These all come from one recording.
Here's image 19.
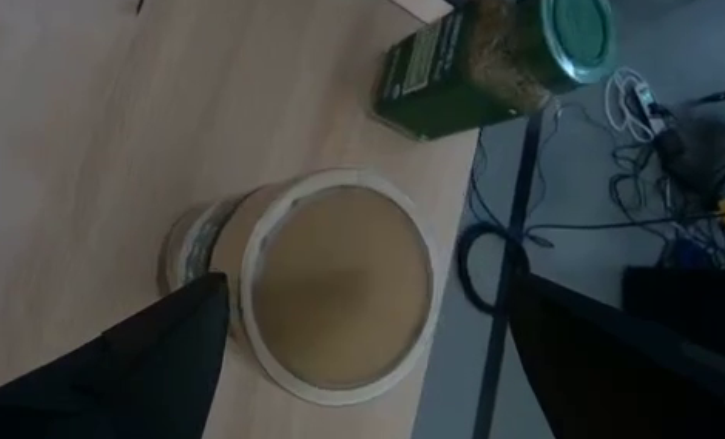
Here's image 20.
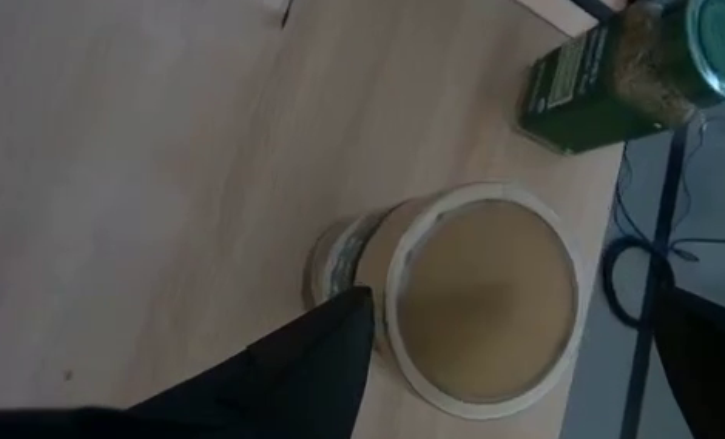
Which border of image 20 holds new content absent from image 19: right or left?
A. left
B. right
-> A.
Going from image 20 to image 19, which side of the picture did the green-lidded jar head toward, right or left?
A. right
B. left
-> B.
